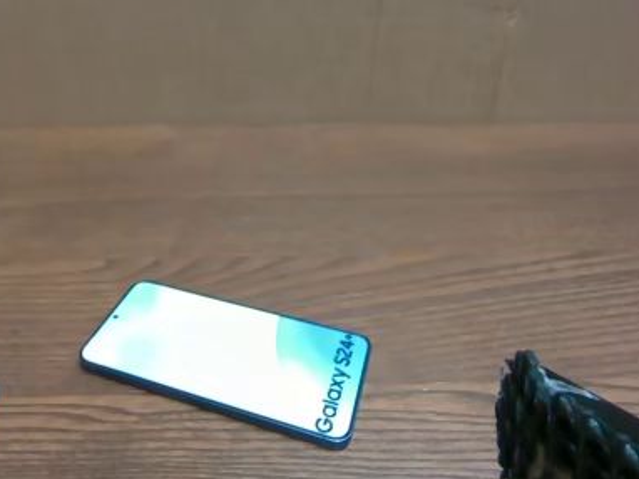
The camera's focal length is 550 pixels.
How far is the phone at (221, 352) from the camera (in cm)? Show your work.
Actual size ≈ 15.6 cm
Edges: (108, 317), (358, 395)
Apparent size = √((358 - 108)² + (395 - 317)²) = 262 px
Distance from the camera = focal length · actual size / apparent size = 550 · 15.6 / 262 = 32.7 cm
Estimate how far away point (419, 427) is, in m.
0.279
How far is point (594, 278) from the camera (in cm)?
38.4
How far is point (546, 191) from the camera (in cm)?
49.0
